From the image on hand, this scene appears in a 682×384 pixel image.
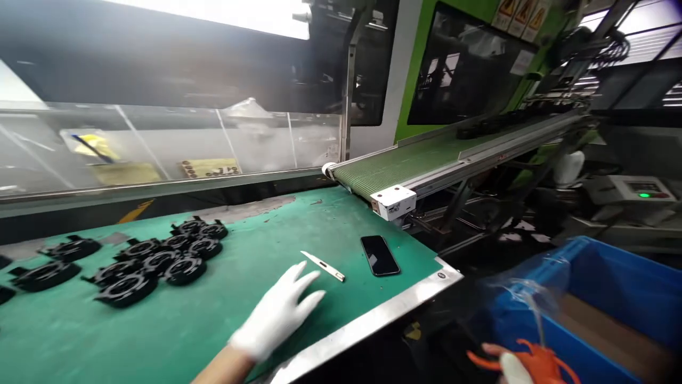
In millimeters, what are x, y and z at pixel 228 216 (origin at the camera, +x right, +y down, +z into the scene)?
(-478, 130, 674)

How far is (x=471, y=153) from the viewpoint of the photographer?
0.560 m

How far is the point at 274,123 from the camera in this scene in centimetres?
61.3

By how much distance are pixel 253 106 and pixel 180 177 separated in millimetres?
429

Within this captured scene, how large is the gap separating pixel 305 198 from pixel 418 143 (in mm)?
617

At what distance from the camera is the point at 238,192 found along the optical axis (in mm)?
997

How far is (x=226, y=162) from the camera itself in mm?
640

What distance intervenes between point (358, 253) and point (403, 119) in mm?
917

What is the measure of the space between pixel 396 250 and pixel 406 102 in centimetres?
92.8

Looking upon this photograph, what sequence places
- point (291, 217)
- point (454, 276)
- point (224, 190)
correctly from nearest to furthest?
point (454, 276) < point (291, 217) < point (224, 190)

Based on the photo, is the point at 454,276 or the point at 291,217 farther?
the point at 291,217

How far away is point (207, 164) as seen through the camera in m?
0.618

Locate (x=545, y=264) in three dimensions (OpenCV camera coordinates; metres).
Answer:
(0.574, 0.277, 0.491)

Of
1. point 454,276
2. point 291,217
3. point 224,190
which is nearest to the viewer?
point 454,276

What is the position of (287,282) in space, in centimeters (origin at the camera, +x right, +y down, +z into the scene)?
(-12.6, 25.0, 35.3)

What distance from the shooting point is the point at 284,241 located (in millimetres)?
549

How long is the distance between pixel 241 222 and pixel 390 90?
0.979 metres

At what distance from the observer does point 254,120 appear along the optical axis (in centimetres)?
58.5

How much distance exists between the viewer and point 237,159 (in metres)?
0.649

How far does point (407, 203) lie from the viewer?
45.2cm

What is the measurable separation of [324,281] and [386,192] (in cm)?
34.2

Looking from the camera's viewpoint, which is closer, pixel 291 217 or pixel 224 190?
pixel 291 217
